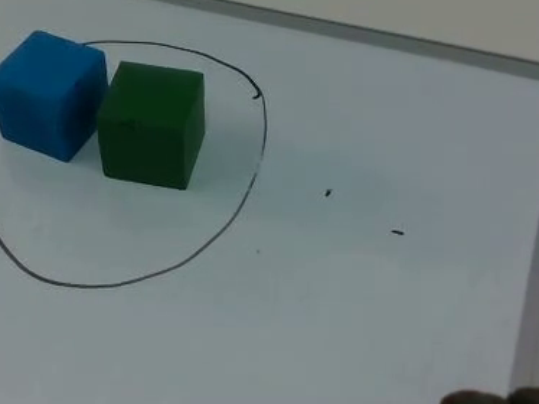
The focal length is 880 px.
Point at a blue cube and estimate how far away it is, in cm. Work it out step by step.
Location: (46, 88)
Opposite edges: (27, 147), (63, 38)
Size in the image = sqrt((63 - 27)**2 + (147 - 38)**2) = 115 px
Real size ~ 6.7 cm
Depth = focal length * real size / size in the image = 880 * 6.7 / 115 = 51.3 cm
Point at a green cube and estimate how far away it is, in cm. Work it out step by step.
Location: (153, 110)
Opposite edges: (143, 182), (159, 67)
Size in the image = sqrt((159 - 143)**2 + (182 - 67)**2) = 116 px
Real size ~ 6.5 cm
Depth = focal length * real size / size in the image = 880 * 6.5 / 116 = 49.3 cm
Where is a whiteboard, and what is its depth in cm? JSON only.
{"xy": [245, 391], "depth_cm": 41.5}
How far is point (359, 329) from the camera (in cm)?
43.5
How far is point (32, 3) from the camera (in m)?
0.628
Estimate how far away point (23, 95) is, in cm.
48.9
